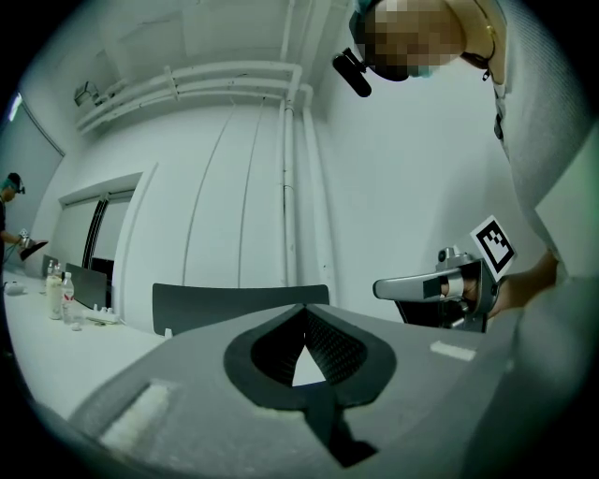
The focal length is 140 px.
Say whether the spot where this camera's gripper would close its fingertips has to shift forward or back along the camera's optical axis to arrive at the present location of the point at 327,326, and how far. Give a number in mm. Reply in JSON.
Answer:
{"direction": "back", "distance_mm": 31}

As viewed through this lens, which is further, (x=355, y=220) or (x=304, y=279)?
(x=355, y=220)

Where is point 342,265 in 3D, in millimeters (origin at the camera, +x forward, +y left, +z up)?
(810, -239, -172)

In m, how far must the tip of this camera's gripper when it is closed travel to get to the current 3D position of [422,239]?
0.601

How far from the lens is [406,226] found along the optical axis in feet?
1.786

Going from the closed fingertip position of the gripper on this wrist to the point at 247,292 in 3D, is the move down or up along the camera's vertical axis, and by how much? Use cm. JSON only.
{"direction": "down", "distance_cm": 17.7}

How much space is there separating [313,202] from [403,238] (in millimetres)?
517

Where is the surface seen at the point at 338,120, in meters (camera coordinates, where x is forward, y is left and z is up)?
(1.103, -0.350, 1.117)

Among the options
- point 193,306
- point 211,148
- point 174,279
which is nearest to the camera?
point 193,306

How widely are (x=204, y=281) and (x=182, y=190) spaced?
1.979ft

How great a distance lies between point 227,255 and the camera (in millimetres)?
681

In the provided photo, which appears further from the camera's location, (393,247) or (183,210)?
(183,210)

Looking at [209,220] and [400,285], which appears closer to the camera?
[400,285]

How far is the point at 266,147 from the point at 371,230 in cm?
95.9

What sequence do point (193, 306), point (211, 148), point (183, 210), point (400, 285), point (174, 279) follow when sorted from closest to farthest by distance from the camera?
point (400, 285), point (193, 306), point (174, 279), point (183, 210), point (211, 148)

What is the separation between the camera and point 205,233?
27.00 inches

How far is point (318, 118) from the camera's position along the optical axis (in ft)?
4.248

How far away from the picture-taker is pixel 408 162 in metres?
0.519

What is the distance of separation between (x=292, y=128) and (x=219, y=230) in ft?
3.309

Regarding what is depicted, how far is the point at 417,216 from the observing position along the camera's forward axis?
19.39 inches

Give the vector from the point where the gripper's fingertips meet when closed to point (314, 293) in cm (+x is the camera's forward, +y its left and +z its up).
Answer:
(47.7, -4.5, -19.6)

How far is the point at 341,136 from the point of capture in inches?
41.87

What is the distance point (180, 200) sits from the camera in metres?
0.701

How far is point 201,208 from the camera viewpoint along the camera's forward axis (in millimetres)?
721

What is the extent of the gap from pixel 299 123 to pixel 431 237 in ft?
4.715

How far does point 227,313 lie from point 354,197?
971 mm

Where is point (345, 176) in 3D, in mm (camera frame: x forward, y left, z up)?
(1007, -337, 462)
